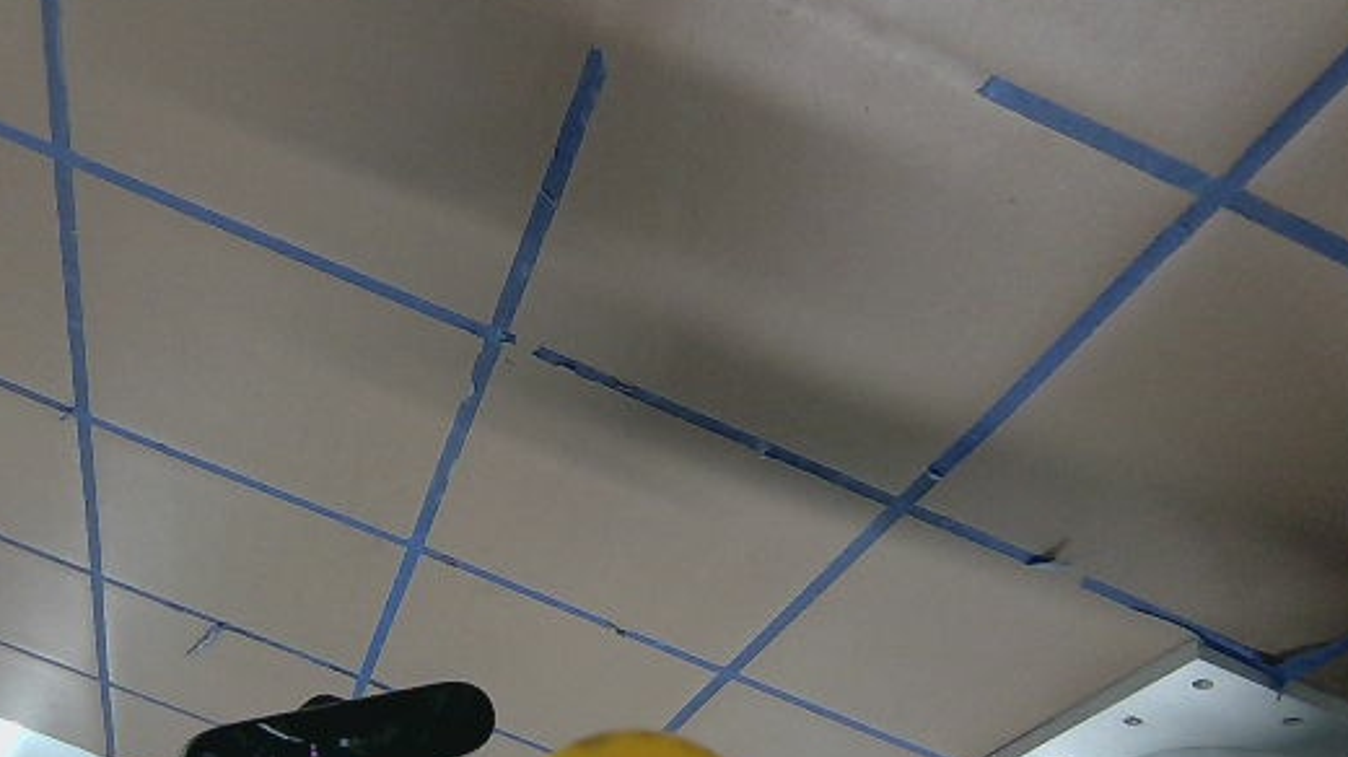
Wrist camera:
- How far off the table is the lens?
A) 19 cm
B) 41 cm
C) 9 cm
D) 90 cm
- B)
